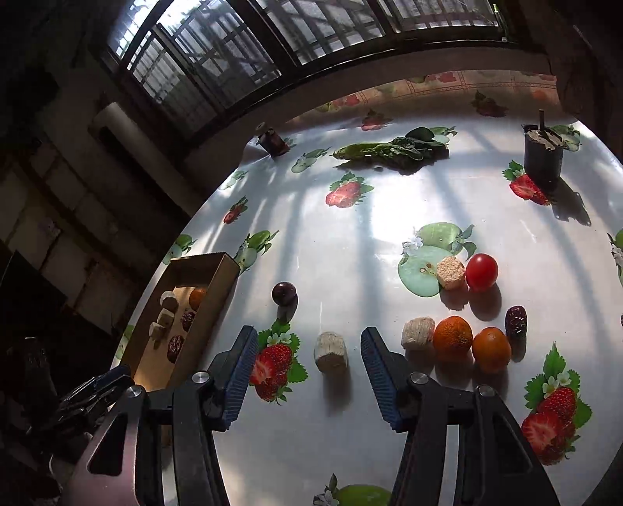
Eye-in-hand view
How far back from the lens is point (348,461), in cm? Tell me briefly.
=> I'd estimate 13.5 cm.
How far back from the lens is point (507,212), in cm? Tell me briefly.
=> I'd estimate 18.3 cm.
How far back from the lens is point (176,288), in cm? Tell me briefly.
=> I'd estimate 42.1 cm.
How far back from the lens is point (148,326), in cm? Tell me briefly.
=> I'd estimate 38.0 cm.
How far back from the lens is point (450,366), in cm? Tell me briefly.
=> I'd estimate 14.5 cm.
